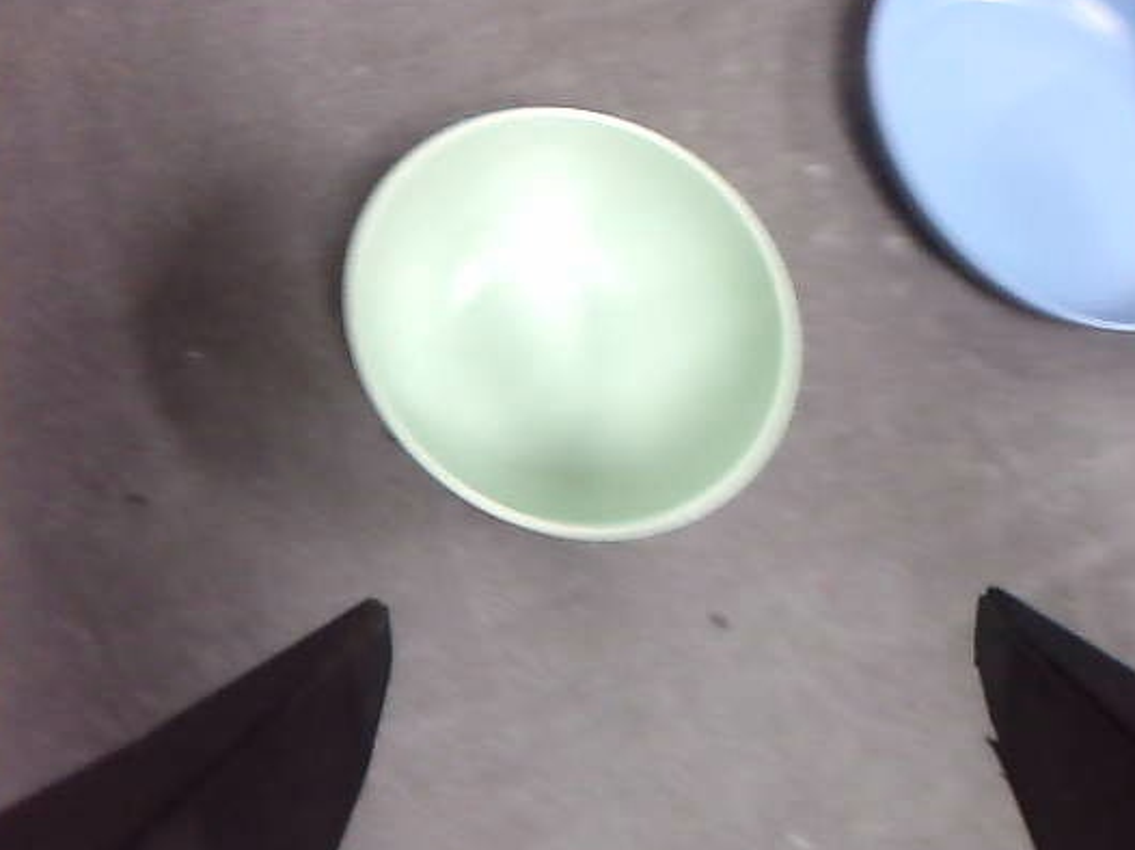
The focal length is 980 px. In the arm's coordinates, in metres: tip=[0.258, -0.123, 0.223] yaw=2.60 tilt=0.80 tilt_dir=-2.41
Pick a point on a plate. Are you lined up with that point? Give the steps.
Plate: at (1060, 126)
Where the gripper would land if it went straight down: (500, 732)
Gap right in the picture: about 0.238 m
Gap up in the picture: about 0.272 m
Picture right, in the arm's axes = (cos(yaw), sin(yaw)) = (cos(2.60), sin(2.60)) = (-0.857, 0.516)
Picture up, in the arm's axes = (-sin(yaw), cos(yaw)) = (-0.516, -0.857)
Move = gap right * picture right + gap up * picture up = 0.238 * (-0.857, 0.516) + 0.272 * (-0.516, -0.857) = (-0.344, -0.110) m
Target = tip + move = (0.258, -0.123) + (-0.344, -0.110) = (-0.086, -0.233) m
Distance to move = sqrt((-0.344)^2 + (-0.110)^2) = 0.361 m
Lined up (within 0.02 m)? 0.361 >= 0.02, so no
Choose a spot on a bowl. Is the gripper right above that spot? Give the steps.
Bowl: at (568, 320)
Where the gripper would land if it went straight down: (500, 732)
Gap right in the picture: about 0.013 m
Gap up in the picture: about 0.138 m
Picture right, in the arm's axes = (cos(yaw), sin(yaw)) = (cos(2.60), sin(2.60)) = (-0.857, 0.516)
Picture up, in the arm's axes = (-sin(yaw), cos(yaw)) = (-0.516, -0.857)
Move = gap right * picture right + gap up * picture up = 0.013 * (-0.857, 0.516) + 0.138 * (-0.516, -0.857) = (-0.082, -0.112) m
Target = tip + move = (0.258, -0.123) + (-0.082, -0.112) = (0.176, -0.235) m
Distance to move = sqrt((-0.082)^2 + (-0.112)^2) = 0.139 m
Lined up (within 0.02 m)? 0.139 >= 0.02, so no
